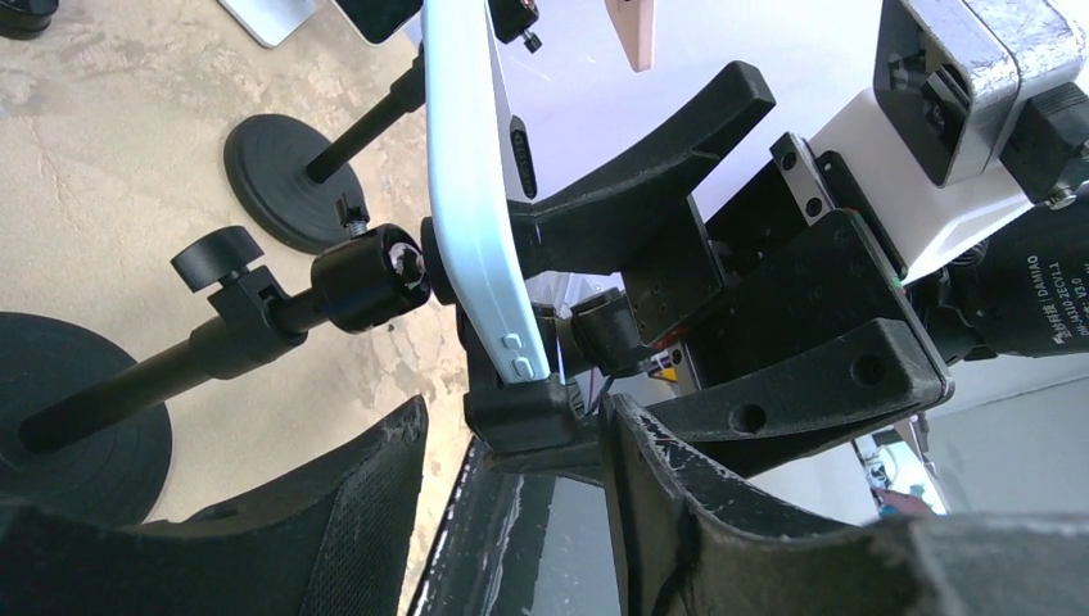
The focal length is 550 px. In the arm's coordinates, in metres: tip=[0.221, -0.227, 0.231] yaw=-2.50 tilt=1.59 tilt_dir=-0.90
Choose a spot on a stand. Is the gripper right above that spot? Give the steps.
Stand: at (289, 172)
Spot straight below the gripper: (124, 576)
Offset right in the picture ≈ -0.034 m, after correcting for the viewing angle (in raw pixels, the point is right of the landing spot)
Offset up in the picture ≈ 0.264 m
Picture right, in the arm's axes = (cos(yaw), sin(yaw)) = (cos(-2.50), sin(-2.50)) = (-0.801, -0.598)
Picture up, in the arm's axes = (-sin(yaw), cos(yaw)) = (0.598, -0.801)
Move = offset right × picture right + offset up × picture up = -0.034 × (-0.801, -0.598) + 0.264 × (0.598, -0.801) = (0.185, -0.191) m
Goal = tip + move = (0.221, -0.227) + (0.185, -0.191) = (0.406, -0.418) m
Distance to move = √(0.185² + (-0.191)²) = 0.266 m
Lined up (within 0.02 m)? 0.266 ≥ 0.02, so no
